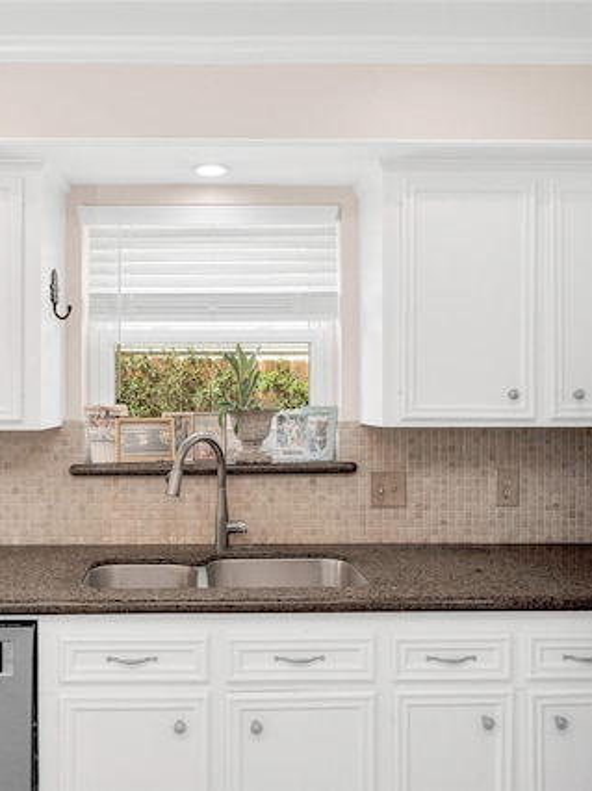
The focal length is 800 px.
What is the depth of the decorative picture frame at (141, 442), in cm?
269.9
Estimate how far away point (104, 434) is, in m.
2.693
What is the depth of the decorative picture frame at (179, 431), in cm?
273.4
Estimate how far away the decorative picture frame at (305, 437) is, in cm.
268.6
